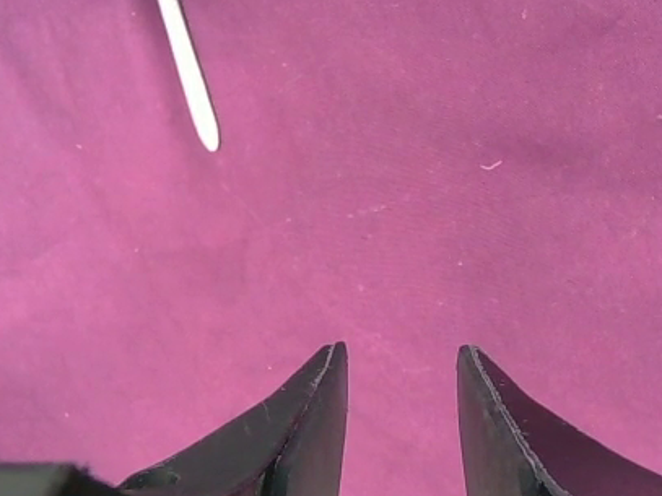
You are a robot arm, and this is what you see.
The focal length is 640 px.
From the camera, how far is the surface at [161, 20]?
29.1 cm.
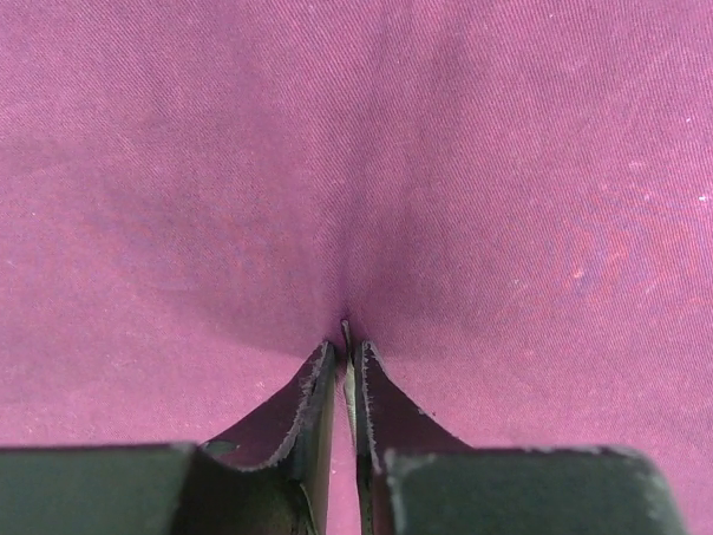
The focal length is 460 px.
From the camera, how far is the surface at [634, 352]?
14.5 cm.
